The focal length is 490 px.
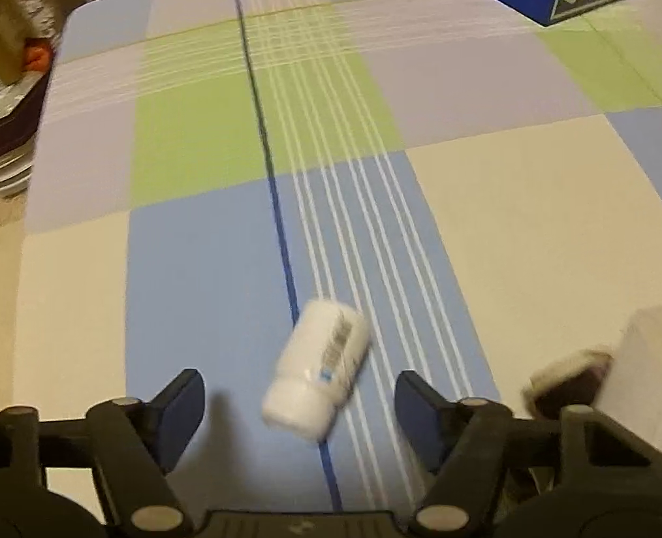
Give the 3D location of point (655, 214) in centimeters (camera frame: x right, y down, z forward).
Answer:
(18.3, -3.0, 22.9)

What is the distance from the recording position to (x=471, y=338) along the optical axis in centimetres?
19.6

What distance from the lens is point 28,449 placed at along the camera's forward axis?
2.73 inches

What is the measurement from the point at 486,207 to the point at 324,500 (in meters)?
0.155

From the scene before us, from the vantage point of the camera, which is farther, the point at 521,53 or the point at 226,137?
the point at 521,53

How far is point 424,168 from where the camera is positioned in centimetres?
24.5

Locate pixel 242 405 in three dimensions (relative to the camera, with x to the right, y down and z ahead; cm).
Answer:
(-3.4, 5.3, 18.3)

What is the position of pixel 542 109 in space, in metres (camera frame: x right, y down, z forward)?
(0.133, -0.098, 0.272)

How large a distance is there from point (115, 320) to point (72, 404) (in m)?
0.043

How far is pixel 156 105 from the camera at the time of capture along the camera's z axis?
0.277m

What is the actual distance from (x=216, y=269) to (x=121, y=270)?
4.7 cm

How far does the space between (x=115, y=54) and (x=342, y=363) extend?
0.956 ft

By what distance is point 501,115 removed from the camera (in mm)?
268

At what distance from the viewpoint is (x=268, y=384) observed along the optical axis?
7.37 inches

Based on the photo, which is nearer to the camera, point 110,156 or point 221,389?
point 221,389

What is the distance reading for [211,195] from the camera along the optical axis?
23.7 cm

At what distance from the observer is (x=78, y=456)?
8.4 cm

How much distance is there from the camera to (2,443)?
0.246 feet

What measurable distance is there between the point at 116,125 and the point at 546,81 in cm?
28.0

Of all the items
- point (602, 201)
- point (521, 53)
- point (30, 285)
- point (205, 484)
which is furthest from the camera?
point (521, 53)

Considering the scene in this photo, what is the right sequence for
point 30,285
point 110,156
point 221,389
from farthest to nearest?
1. point 110,156
2. point 30,285
3. point 221,389

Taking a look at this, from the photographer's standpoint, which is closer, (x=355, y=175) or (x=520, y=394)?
(x=520, y=394)

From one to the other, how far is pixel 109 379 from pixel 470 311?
0.513ft
